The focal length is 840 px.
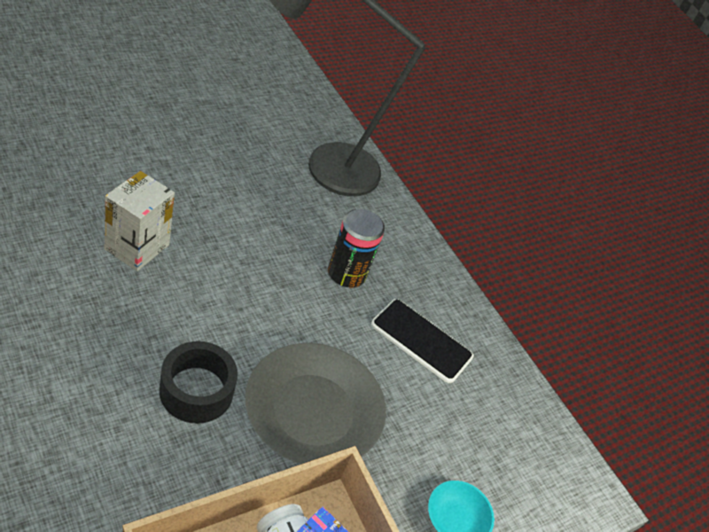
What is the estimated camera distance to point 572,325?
2503 millimetres

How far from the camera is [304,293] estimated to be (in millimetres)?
1318

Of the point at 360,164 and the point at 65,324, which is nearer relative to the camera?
the point at 65,324

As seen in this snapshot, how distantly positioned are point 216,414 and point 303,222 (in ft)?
1.357

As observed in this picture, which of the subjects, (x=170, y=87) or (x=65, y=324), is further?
(x=170, y=87)

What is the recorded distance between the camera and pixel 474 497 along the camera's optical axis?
1134 mm

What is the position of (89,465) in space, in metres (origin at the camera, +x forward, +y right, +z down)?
(1.052, -0.334, 0.252)

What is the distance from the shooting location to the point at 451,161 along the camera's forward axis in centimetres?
287.9

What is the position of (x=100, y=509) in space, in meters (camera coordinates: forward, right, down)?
(1.020, -0.310, 0.297)

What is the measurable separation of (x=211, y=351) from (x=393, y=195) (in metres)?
0.516

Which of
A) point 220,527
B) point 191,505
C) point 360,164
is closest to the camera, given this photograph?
point 191,505

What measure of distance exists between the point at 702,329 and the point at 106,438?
2092 millimetres

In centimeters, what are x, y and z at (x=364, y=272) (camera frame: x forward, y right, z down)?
(132.4, 1.6, 1.1)

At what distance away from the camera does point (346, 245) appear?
1278 mm

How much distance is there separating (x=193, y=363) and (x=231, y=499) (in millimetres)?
235

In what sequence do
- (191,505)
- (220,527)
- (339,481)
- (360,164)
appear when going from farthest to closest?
(360,164) > (339,481) > (220,527) > (191,505)

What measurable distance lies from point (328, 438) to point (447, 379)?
21.8 centimetres

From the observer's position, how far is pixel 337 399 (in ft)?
3.931

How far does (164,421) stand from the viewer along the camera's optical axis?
1.117 meters

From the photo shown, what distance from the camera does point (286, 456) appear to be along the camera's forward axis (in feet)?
3.605

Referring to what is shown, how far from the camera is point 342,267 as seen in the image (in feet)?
4.302

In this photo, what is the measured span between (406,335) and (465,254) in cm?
133.3
